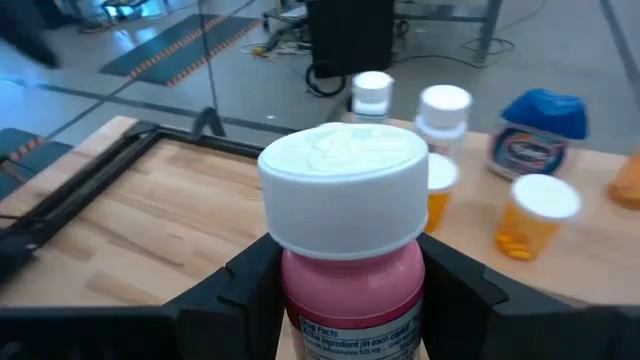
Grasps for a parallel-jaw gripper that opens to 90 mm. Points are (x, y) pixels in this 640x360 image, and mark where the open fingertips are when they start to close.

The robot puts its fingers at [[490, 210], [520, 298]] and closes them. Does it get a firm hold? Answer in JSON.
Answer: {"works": false, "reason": "finger_hits_object"}

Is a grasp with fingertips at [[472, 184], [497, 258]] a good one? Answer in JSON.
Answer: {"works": false, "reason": "slips"}

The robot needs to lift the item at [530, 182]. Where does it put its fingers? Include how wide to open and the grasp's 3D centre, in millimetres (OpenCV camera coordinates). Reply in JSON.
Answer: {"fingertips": [[491, 199], [576, 239]], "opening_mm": 66, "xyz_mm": [177, 29, 266]}

